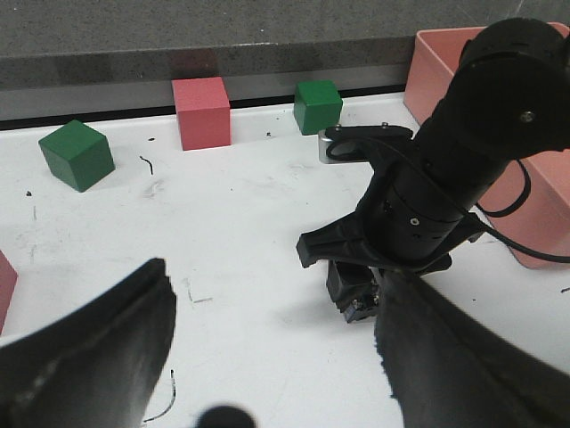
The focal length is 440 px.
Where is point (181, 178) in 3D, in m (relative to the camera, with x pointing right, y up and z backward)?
(-0.119, 0.018, -0.497)

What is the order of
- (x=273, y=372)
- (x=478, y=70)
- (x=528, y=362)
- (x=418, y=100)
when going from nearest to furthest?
1. (x=528, y=362)
2. (x=478, y=70)
3. (x=273, y=372)
4. (x=418, y=100)

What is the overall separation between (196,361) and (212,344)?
1.8 cm

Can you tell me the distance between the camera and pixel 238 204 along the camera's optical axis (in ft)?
1.570

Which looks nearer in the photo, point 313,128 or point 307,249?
point 307,249

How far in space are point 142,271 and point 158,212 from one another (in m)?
0.377

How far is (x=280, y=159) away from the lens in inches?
20.98

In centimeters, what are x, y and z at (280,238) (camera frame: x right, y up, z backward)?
(-0.5, -4.6, -45.3)

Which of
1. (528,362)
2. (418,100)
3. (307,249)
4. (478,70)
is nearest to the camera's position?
(528,362)

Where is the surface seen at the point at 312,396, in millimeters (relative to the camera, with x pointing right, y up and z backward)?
(21, -161, -350)

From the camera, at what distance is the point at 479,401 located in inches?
2.61

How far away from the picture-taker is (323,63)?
57.3 cm

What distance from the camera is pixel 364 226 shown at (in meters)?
0.322

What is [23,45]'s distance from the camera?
1.575ft

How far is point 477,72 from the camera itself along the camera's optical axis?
8.21 inches

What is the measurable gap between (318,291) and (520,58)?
10.84 inches

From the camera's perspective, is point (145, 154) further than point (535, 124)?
Yes

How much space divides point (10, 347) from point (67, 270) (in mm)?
376

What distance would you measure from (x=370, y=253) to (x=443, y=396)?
0.240m

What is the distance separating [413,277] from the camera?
0.093m

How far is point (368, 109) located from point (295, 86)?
0.108 m

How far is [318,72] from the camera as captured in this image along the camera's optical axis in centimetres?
58.6

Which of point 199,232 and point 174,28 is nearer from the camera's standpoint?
point 199,232
